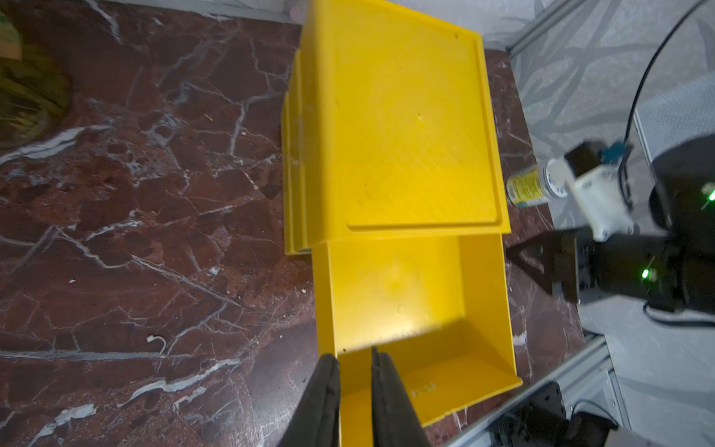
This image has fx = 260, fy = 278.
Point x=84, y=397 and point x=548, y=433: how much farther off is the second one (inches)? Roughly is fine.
around 7 inches
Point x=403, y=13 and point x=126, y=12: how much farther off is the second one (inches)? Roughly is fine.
around 4 inches
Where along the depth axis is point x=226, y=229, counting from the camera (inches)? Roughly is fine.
around 14 inches
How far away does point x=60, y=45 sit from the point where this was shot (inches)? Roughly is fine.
around 12 inches
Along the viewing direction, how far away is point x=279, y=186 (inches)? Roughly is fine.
around 16 inches
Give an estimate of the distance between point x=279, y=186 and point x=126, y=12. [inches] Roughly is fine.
around 12 inches
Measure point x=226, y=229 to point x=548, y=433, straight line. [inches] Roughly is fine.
around 25 inches
